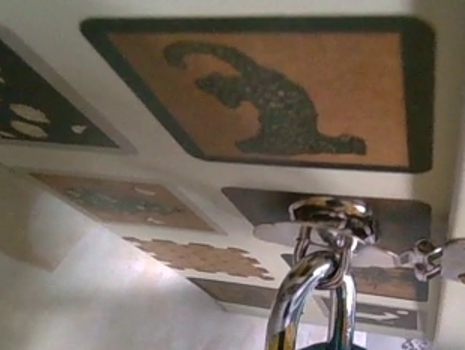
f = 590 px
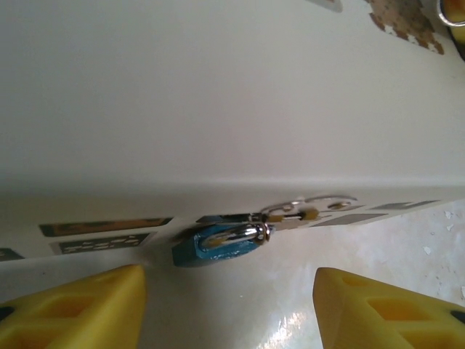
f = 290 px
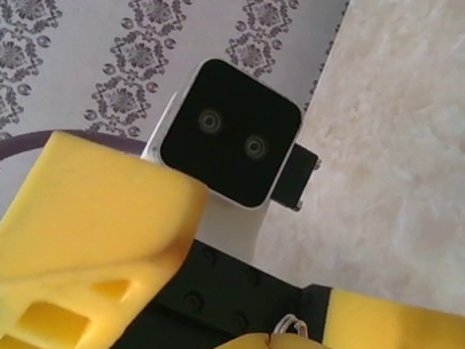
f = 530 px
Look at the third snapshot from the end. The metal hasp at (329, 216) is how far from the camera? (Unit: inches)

3.1 inches

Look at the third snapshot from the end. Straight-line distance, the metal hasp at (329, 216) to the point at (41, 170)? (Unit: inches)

1.8 inches

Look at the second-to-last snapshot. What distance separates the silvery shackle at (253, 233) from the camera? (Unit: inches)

3.2 inches

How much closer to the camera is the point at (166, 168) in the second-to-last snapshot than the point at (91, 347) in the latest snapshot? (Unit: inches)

2.1 inches

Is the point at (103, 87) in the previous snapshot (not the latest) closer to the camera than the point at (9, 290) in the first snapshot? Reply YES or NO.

YES

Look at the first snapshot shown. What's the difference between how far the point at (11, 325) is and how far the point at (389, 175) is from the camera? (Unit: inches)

1.3 inches

